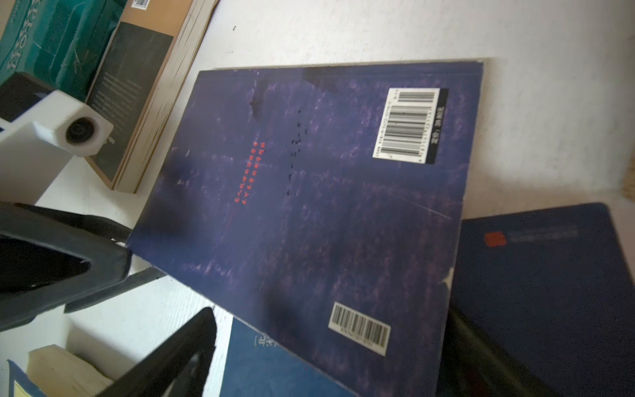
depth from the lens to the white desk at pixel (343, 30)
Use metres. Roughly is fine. Roughly 0.15 metres.
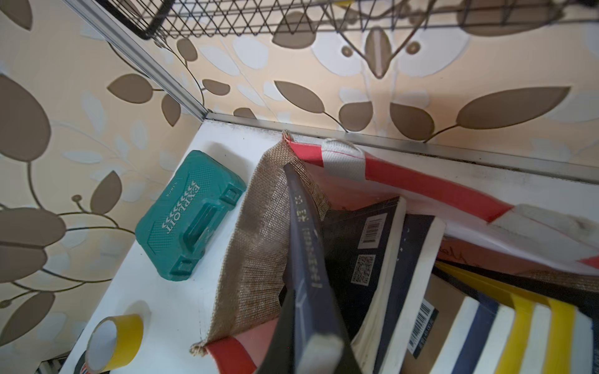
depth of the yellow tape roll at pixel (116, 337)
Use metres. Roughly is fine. Roughly 0.43 metres.
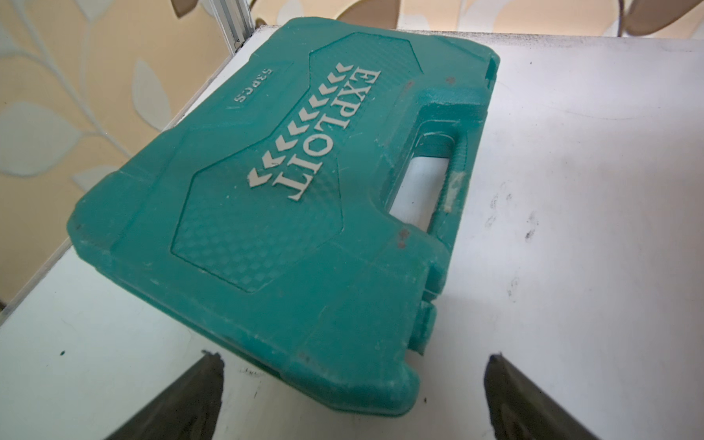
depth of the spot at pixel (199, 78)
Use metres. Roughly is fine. Roughly 0.36 metres.
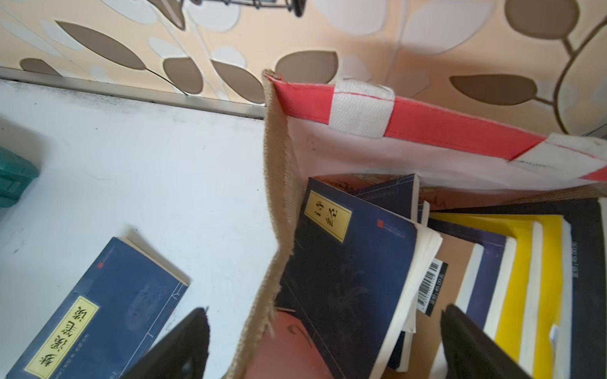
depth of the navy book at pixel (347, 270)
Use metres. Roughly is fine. Roughly 0.25 metres.
